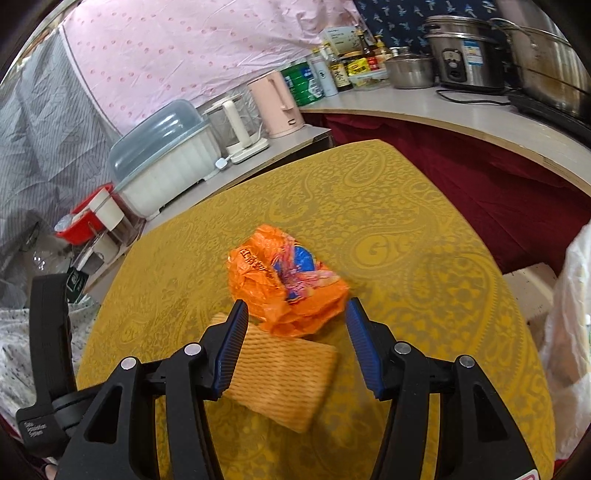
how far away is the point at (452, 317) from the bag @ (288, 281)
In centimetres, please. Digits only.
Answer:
14.4
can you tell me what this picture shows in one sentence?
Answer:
a black two-fingered gripper is over a table with a yellow patterned cover, holding a crumpled orange plastic bag and an orange-tan textured cloth, with kitchen counters full of cookware and containers behind it.
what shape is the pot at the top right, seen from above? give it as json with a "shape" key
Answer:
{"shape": "round"}
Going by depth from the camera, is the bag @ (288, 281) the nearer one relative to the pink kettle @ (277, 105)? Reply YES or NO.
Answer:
YES.
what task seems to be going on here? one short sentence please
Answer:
the gripper seems to be reaching for the things on the table, maybe to pick up the crumpled orange bag or the cloth.
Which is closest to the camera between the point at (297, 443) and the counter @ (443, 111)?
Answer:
point at (297, 443)
